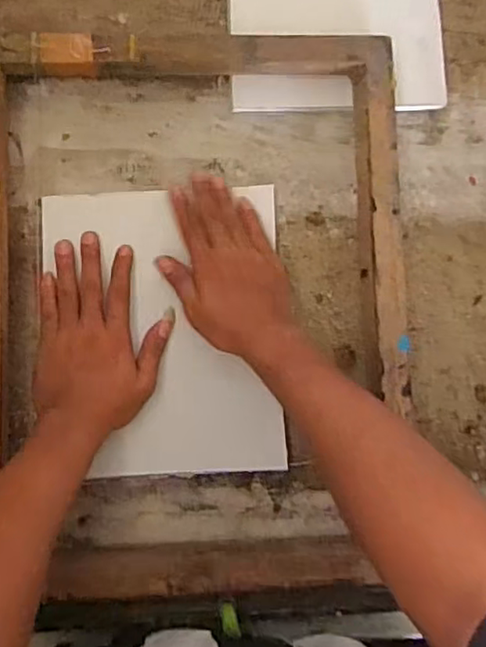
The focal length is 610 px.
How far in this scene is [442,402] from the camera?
66.3 cm

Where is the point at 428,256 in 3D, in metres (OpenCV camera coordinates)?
(0.184, -0.073, 0.645)

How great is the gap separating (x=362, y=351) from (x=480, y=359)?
0.120 metres

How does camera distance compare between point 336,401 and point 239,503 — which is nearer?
point 336,401

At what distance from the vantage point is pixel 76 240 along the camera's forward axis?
572mm

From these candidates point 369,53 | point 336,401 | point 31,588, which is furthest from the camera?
point 369,53

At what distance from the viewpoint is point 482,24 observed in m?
0.628

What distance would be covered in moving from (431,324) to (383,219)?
0.129m

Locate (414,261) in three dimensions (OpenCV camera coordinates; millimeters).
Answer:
(170, -68, 646)

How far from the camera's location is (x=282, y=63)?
559 mm

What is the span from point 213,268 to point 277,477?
0.712 ft

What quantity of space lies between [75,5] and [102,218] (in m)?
0.224

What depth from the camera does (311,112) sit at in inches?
23.84

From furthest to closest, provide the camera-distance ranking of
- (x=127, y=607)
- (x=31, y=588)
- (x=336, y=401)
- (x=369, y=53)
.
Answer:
1. (x=127, y=607)
2. (x=369, y=53)
3. (x=336, y=401)
4. (x=31, y=588)

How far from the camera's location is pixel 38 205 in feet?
1.870

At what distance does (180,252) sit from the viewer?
1.939 feet

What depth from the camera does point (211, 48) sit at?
0.538 meters

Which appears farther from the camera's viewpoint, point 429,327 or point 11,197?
point 429,327

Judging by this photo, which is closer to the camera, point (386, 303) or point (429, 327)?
point (386, 303)

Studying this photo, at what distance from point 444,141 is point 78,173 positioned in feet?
1.231

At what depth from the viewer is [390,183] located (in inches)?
22.96

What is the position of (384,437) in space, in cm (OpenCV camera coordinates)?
(9.5, 7.3, 46.4)

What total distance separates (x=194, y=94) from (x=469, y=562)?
44.1cm
